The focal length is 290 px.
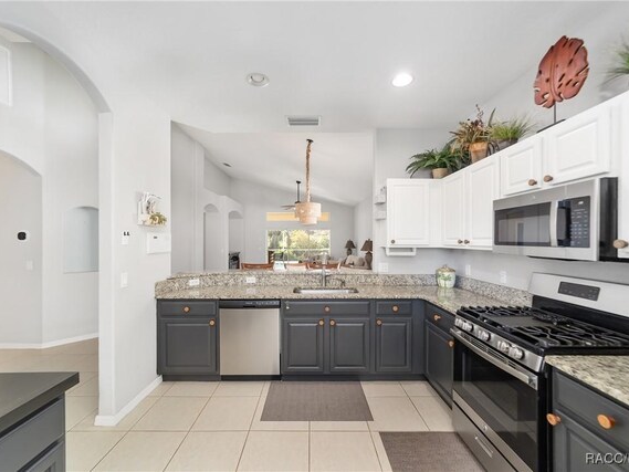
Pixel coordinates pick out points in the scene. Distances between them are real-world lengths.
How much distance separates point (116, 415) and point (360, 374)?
210 cm

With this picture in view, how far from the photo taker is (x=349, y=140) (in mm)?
4384

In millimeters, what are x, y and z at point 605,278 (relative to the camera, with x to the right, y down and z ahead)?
(1679, 243, 1682)

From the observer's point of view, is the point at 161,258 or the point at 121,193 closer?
the point at 121,193

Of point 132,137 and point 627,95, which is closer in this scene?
point 627,95

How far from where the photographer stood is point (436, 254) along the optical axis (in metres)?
3.43

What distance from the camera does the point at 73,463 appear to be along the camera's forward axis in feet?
6.18

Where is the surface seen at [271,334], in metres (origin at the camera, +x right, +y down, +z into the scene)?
(-0.43, 0.97, 2.88)

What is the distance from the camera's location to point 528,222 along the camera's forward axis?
179 cm

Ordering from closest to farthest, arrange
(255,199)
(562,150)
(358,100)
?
(562,150), (358,100), (255,199)

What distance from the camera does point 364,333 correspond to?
9.39 ft

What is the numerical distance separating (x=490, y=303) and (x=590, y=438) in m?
1.39

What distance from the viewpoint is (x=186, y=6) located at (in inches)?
66.2

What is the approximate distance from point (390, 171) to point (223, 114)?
6.43 feet

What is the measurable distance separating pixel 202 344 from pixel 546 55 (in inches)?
138

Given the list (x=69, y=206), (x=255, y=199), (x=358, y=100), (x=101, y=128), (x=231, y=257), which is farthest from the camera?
(x=255, y=199)

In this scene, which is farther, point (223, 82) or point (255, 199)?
point (255, 199)

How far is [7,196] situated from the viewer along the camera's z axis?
3.97 m

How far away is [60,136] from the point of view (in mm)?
4100

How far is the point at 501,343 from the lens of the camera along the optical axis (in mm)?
1559

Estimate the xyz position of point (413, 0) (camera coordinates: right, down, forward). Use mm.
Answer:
(560, -1323, 1636)

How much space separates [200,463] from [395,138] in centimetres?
349

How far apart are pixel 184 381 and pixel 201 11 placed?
10.2ft
